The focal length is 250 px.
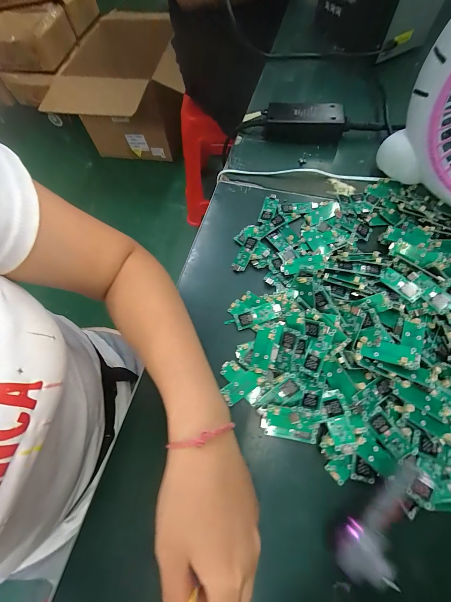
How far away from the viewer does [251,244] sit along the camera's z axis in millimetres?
319

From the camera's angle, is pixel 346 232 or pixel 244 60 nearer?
pixel 346 232

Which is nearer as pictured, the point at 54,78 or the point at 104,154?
the point at 54,78

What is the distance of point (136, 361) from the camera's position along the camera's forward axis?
16.52 inches

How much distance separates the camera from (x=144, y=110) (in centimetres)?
118.6

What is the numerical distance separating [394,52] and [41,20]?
1442 mm

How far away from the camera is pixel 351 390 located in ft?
0.780

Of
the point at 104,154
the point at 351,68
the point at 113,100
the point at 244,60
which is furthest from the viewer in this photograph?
the point at 104,154

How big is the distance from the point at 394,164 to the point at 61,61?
1.513 m

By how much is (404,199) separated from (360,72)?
1.017 feet

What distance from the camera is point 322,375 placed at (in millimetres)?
252

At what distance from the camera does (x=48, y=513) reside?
0.249m

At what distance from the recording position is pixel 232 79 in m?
0.619

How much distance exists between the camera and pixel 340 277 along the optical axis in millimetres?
283

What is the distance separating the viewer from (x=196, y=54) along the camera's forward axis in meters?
0.636

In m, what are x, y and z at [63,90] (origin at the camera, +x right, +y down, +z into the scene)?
(-0.752, -0.975, 1.176)

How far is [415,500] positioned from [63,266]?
0.354 meters

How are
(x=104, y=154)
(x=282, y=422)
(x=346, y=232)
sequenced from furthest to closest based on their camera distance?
(x=104, y=154) → (x=346, y=232) → (x=282, y=422)

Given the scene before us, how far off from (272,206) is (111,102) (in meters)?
1.127

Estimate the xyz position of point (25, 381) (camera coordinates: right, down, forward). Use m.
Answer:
(-0.123, 0.050, 0.156)

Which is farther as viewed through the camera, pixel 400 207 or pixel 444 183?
pixel 400 207

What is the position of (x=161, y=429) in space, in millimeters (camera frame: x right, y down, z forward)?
(-89, 178, 353)

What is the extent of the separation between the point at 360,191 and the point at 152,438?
1.464ft
